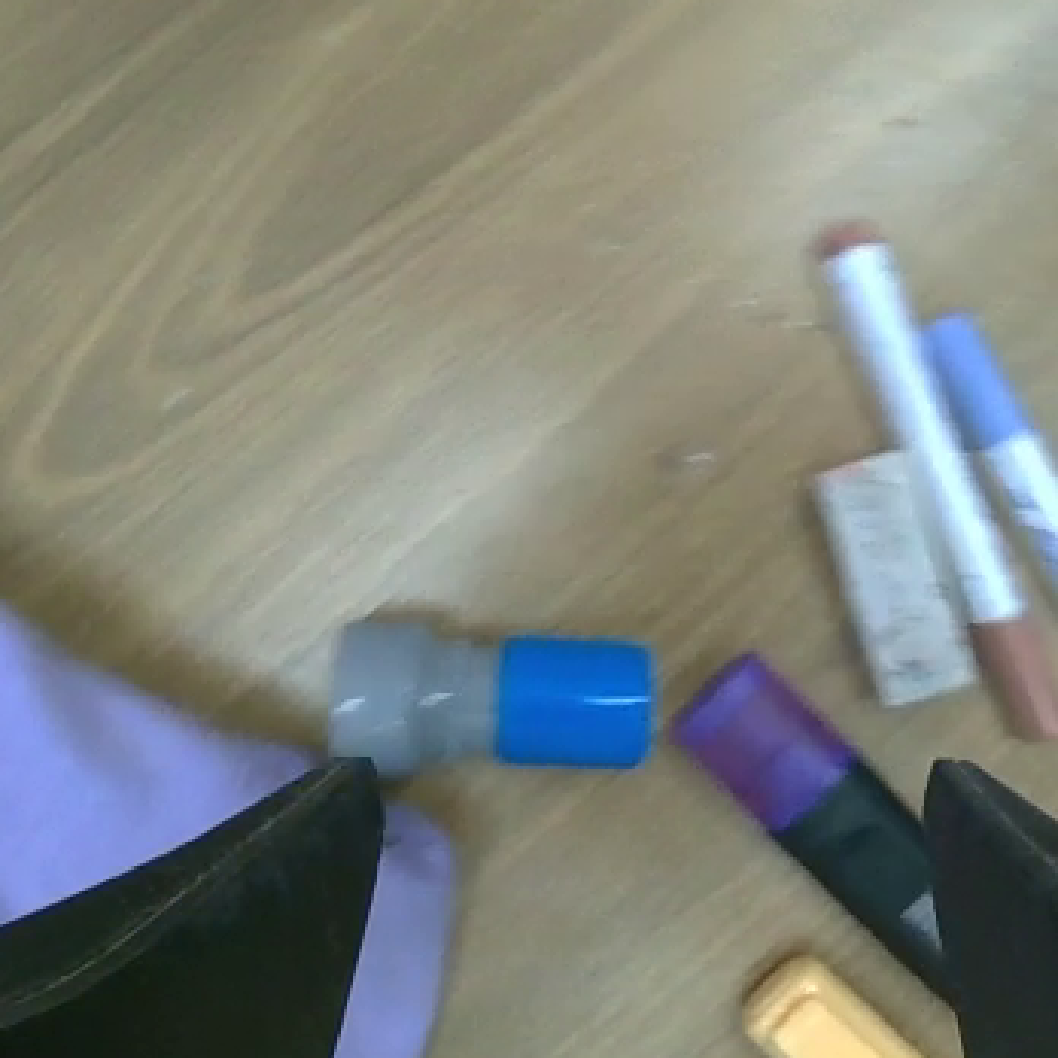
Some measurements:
[INFO] the small eraser at column 907, row 621 real width: 0.022 m.
[INFO] physical length of the small eraser at column 907, row 621: 0.054 m.
[INFO] straight-line distance the small eraser at column 907, row 621 to the purple marker at column 758, row 737: 0.041 m.
